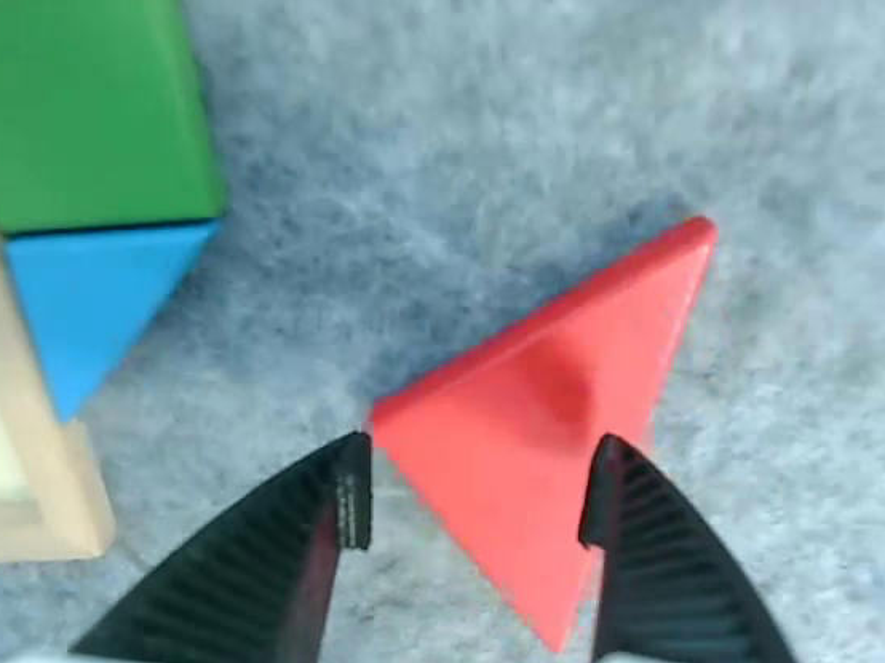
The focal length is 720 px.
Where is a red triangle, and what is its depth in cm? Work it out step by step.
Position in the image: (492, 435)
Edges: (446, 364), (643, 439)
Size in pixels = sqrt((643 - 446)^2 + (439 - 364)^2) = 211 px
Actual size: about 3.8 cm
Depth = focal length * actual size / size in pixels = 720 * 3.8 / 211 = 13.0 cm
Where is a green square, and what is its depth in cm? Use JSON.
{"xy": [67, 72], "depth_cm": 10.4}
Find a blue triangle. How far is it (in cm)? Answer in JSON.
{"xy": [91, 288], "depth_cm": 11.8}
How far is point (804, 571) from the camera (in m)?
0.150
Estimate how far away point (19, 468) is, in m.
0.140
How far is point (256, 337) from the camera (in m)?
0.131
